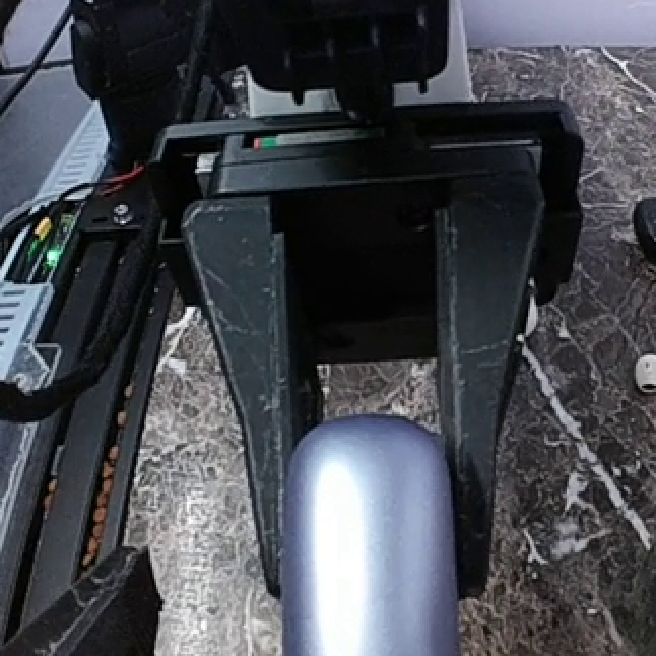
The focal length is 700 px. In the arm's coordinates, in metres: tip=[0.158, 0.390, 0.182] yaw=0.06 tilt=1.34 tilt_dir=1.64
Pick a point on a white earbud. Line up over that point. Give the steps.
White earbud: pixel (650, 372)
Going straight down, the gripper lands at: (397, 590)
Offset right in the picture: about 0.127 m
Offset up in the picture: about 0.179 m
Picture right, in the arm's axes = (cos(yaw), sin(yaw)) = (cos(0.06), sin(0.06)) = (0.998, 0.060)
Picture up, in the arm's axes = (-sin(yaw), cos(yaw)) = (-0.060, 0.998)
Move = offset right * picture right + offset up * picture up = 0.127 * (0.998, 0.060) + 0.179 * (-0.060, 0.998) = (0.116, 0.186) m
New position = tip + move = (0.158, 0.390) + (0.116, 0.186) = (0.274, 0.576) m
Distance to move = sqrt(0.116^2 + 0.186^2) = 0.219 m
Lined up to begin with (within 0.02 m)? 0.219 >= 0.02, so no
